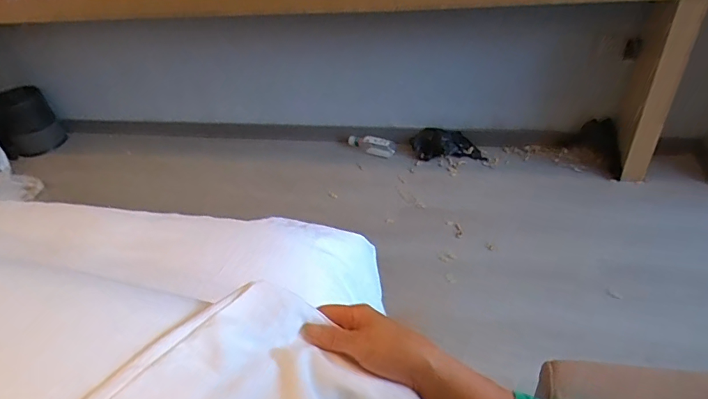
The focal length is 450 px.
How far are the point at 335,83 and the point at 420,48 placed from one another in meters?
0.368

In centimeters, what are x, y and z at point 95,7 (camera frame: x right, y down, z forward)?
(-90.2, -66.9, 156.9)

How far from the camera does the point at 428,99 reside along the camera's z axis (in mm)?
1754

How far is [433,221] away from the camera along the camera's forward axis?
1.491 meters

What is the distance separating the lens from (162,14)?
152.6 centimetres

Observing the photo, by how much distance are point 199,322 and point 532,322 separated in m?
1.035

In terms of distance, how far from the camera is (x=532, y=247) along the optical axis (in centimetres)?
134.9

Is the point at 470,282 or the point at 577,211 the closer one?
the point at 470,282

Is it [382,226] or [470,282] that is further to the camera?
[382,226]

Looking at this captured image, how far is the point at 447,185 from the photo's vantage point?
5.288 feet

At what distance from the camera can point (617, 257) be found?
126.5 cm

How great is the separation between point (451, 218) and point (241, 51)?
0.919 m

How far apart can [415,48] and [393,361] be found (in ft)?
3.803

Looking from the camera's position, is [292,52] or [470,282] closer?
[470,282]

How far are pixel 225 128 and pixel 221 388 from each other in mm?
1670

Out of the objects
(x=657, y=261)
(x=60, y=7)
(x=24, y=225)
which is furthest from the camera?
(x=60, y=7)

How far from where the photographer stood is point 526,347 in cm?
121.8

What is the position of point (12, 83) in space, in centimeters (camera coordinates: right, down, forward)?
(-149.4, -50.7, 196.7)

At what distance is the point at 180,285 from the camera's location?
0.584 meters

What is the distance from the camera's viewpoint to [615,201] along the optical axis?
1.395 meters

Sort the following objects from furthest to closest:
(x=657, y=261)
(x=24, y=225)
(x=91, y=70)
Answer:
(x=91, y=70) → (x=657, y=261) → (x=24, y=225)

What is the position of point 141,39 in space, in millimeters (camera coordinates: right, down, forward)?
(-778, -584, 1644)

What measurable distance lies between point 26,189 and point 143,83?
2.131 feet
